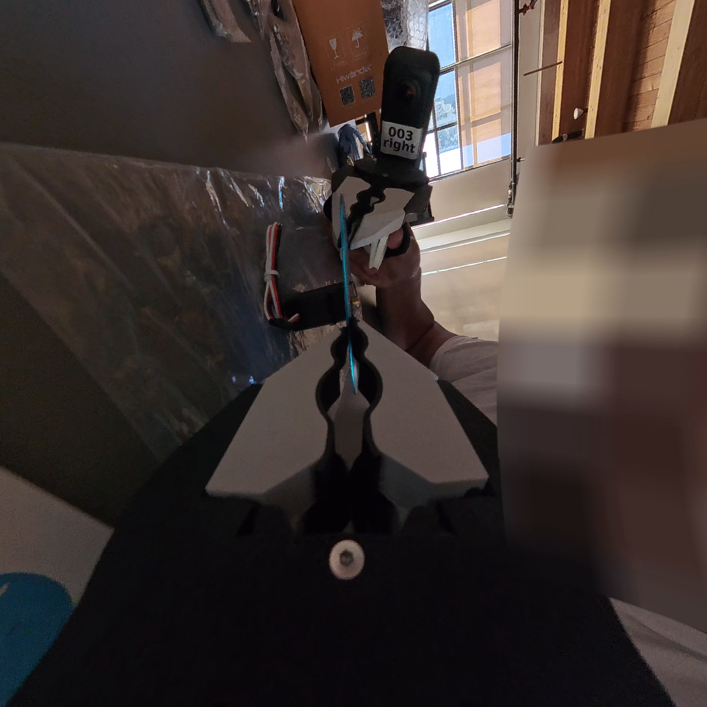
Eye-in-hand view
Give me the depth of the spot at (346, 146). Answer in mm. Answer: 408 millimetres.
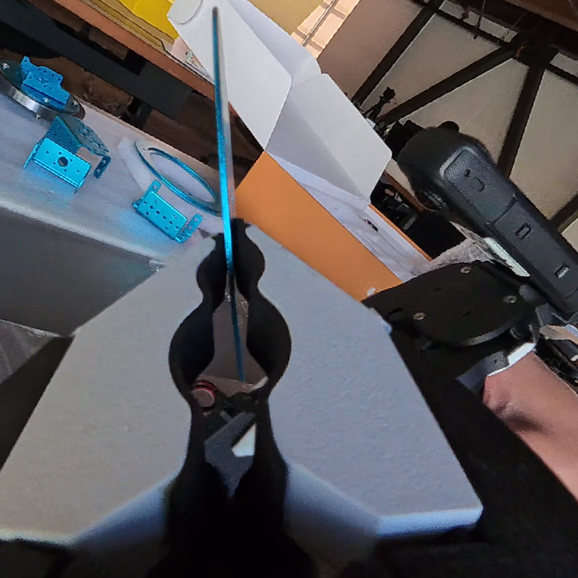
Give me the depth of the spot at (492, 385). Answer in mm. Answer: 279 millimetres.
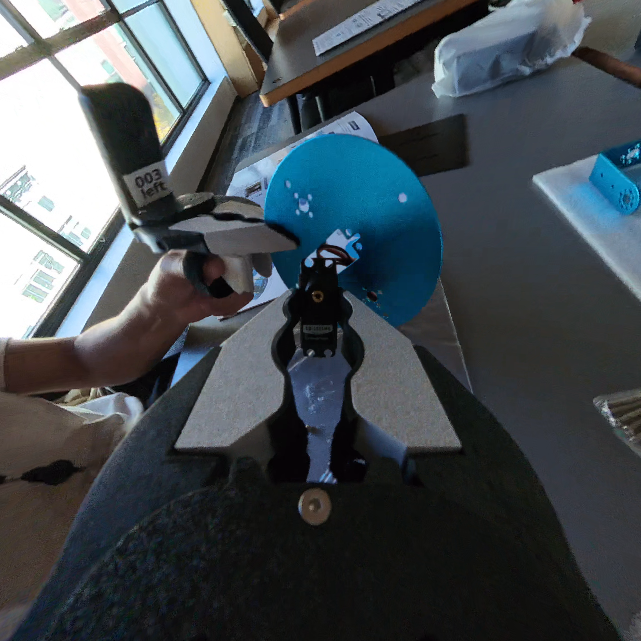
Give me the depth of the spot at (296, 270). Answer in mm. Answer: 190 millimetres.
